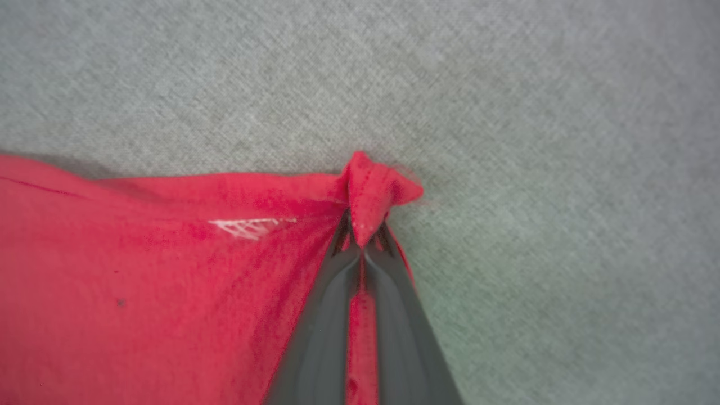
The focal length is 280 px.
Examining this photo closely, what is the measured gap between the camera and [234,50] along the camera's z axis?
0.085m

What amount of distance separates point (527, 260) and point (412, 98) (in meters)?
0.070

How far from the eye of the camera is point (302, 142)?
0.090 meters

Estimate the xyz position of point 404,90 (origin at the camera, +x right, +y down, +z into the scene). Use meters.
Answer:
(0.015, -0.035, 0.088)

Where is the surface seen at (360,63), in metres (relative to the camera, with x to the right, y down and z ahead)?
(0.001, -0.043, 0.087)

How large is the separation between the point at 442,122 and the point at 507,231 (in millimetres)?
45

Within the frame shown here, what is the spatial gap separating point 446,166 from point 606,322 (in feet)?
0.298

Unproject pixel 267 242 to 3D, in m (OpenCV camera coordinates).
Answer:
(-0.031, 0.014, 0.094)

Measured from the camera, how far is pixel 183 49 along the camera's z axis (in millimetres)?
85

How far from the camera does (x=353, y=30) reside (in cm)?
8.5

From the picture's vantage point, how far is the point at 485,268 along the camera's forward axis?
9.8cm

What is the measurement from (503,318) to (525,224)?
3.6 cm

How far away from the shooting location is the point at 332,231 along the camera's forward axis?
3.71 inches

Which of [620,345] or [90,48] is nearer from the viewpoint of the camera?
[90,48]

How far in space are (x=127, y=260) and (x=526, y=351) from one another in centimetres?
15.1

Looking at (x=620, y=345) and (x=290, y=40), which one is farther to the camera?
(x=620, y=345)

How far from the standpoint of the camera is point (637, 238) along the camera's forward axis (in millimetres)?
99

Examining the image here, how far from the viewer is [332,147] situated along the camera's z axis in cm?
9.0

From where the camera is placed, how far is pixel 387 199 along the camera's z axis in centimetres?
8.8

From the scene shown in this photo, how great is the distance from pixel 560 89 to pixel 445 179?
0.160 ft
